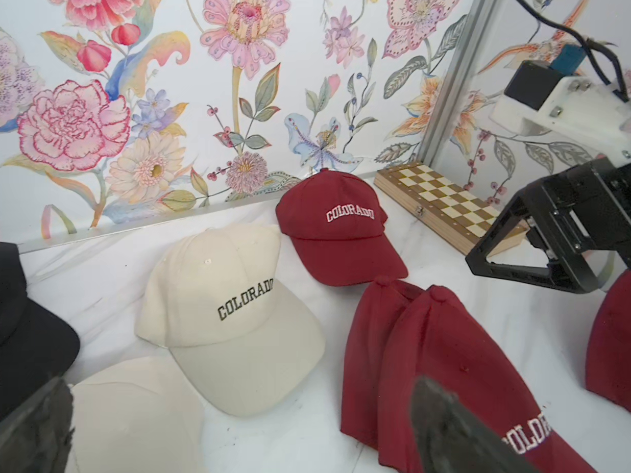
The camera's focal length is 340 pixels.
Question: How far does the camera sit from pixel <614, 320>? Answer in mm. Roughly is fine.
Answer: Maybe 490 mm.

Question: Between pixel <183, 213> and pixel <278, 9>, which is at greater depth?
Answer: Pixel <183, 213>.

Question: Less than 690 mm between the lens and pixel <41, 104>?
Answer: yep

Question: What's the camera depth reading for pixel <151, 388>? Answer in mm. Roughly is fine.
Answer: The camera is 264 mm from pixel <151, 388>.

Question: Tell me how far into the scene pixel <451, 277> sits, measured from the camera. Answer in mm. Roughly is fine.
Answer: It's about 594 mm away.

